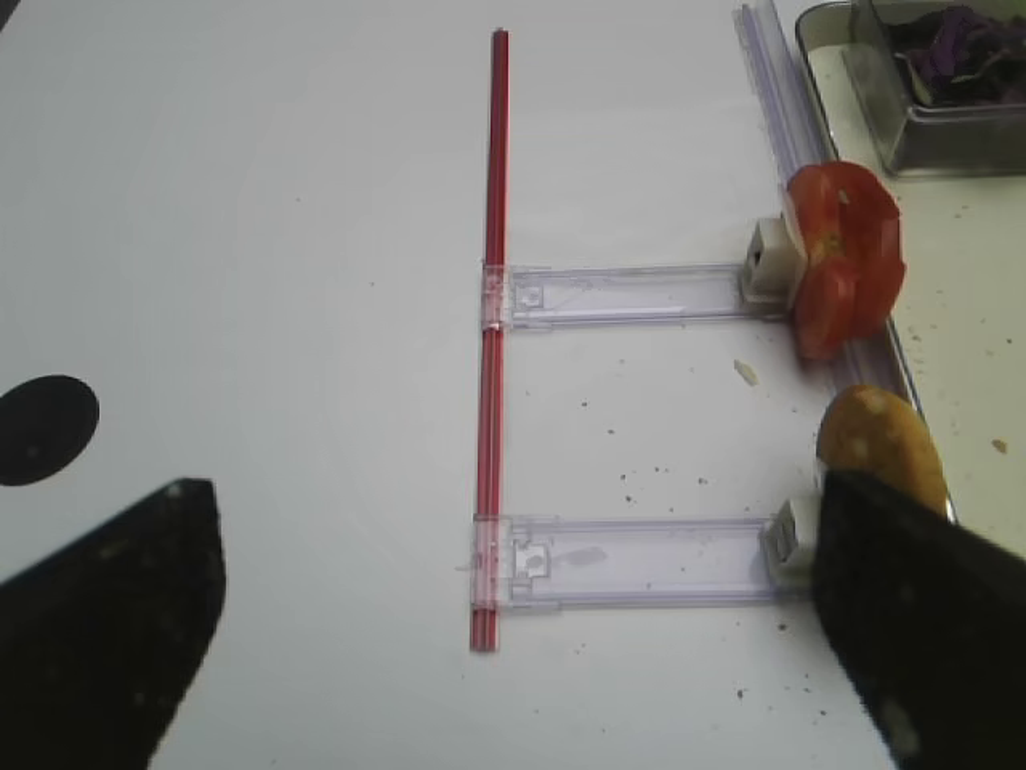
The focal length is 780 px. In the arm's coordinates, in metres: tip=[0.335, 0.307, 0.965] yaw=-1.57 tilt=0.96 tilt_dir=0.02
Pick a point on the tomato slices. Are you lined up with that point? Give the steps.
Tomato slices: pixel (845, 259)
Where the gripper would land if lowered vertically: (531, 730)
Offset right in the image ≈ 0.140 m
Offset up in the image ≈ 0.176 m
Image right, in the arm's axes = (cos(yaw), sin(yaw)) = (cos(-1.57), sin(-1.57)) = (0.001, -1.000)
Image up, in the arm's axes = (-sin(yaw), cos(yaw)) = (1.000, 0.001)
Move = offset right × image right + offset up × image up = 0.140 × (0.001, -1.000) + 0.176 × (1.000, 0.001) = (0.176, -0.140) m
Target = tip + move = (0.335, 0.307) + (0.176, -0.140) = (0.511, 0.167) m
Distance to move = √(0.176² + (-0.140)²) = 0.225 m
Lined up (within 0.02 m)? 0.225 ≥ 0.02, so no
